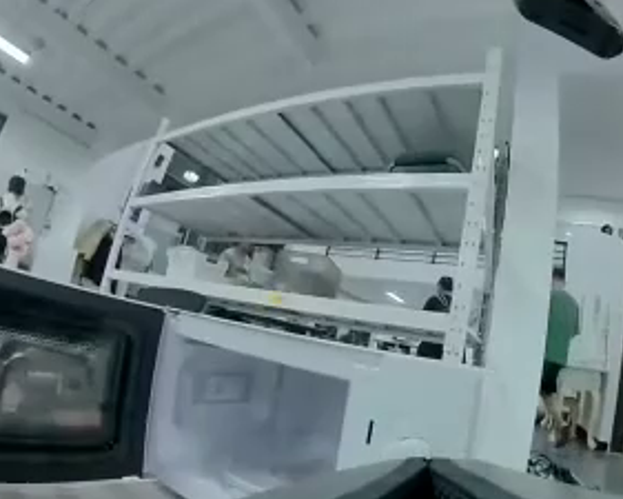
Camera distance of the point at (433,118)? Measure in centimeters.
127
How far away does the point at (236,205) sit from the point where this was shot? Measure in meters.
1.60
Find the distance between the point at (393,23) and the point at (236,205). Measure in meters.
1.52
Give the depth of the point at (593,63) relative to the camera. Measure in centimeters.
127
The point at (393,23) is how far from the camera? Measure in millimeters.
1945
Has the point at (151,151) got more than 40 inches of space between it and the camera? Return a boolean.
True
